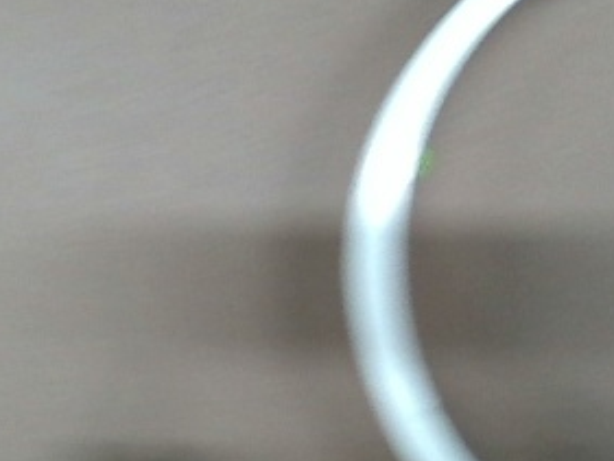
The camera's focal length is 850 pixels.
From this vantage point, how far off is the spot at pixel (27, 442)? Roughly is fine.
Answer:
About 21 cm.
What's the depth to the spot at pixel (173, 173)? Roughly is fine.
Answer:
21 cm, roughly.
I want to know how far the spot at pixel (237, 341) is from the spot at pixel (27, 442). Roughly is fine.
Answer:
Straight line: 6 cm.
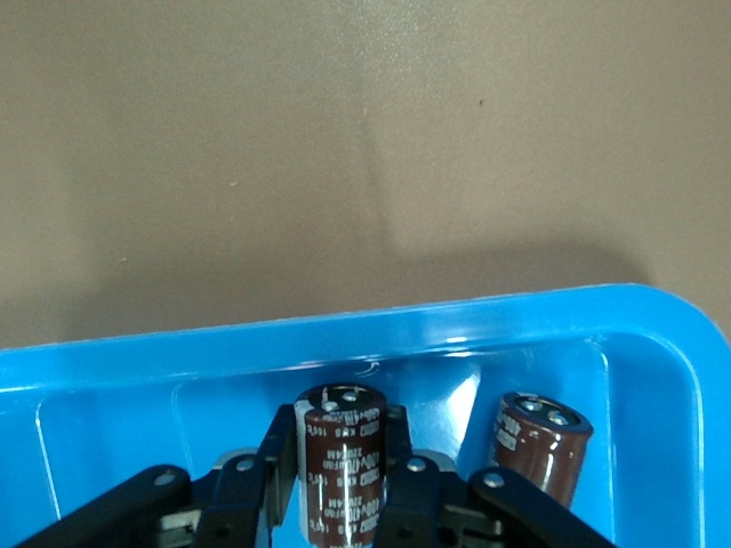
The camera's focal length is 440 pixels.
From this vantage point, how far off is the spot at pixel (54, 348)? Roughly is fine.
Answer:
About 13 cm.
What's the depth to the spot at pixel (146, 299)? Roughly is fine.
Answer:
16 cm, roughly.
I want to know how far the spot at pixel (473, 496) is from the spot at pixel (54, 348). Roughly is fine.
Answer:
Straight line: 13 cm.
